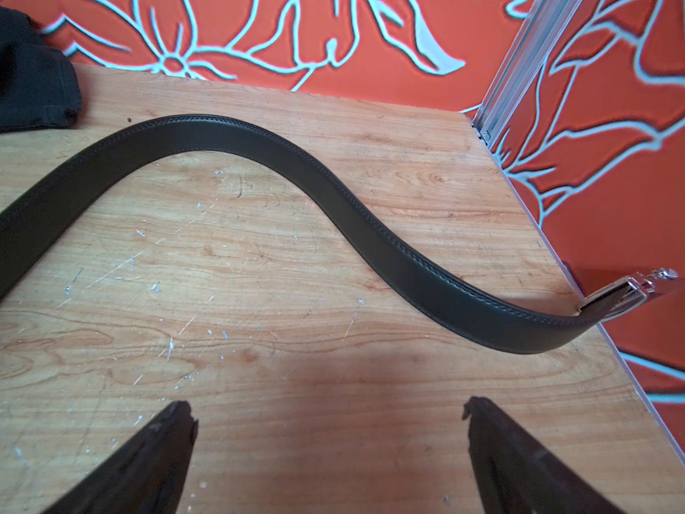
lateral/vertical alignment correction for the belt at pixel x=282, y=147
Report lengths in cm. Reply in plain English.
The end effector points straight at the belt at pixel x=282, y=147 after shifting 4.6 cm to the left and 5.2 cm up.
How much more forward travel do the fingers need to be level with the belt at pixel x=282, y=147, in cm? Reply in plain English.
Projected onto the approach axis, the distance from the fingertips to the belt at pixel x=282, y=147 comes to 21.0 cm.
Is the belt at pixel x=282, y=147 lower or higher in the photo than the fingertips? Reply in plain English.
The belt at pixel x=282, y=147 is higher in the photo.
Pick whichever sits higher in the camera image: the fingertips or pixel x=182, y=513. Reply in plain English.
In the camera image, the fingertips appear higher than pixel x=182, y=513.
